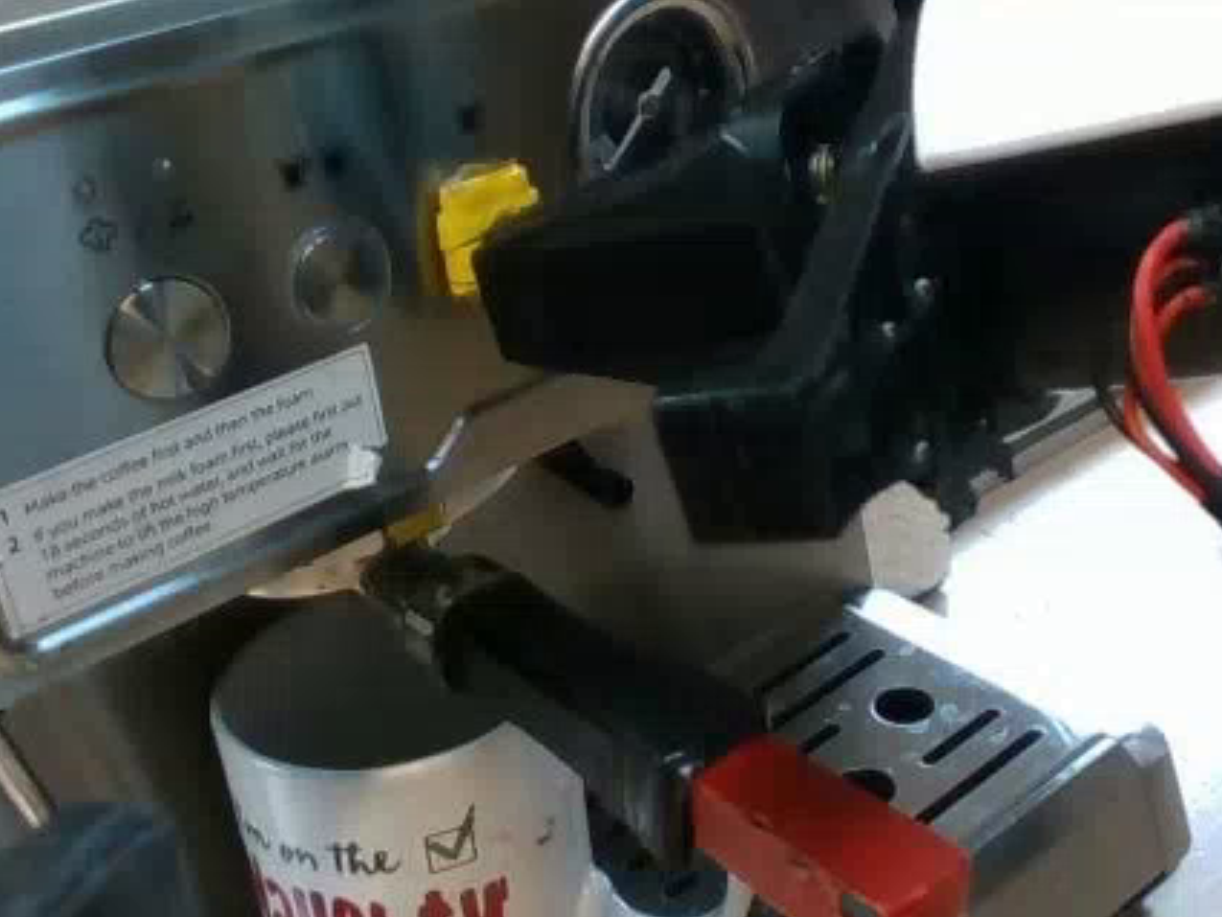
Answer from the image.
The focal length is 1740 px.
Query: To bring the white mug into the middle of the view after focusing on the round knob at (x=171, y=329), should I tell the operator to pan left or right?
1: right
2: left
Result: 1
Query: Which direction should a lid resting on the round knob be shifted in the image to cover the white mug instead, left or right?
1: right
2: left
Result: 1
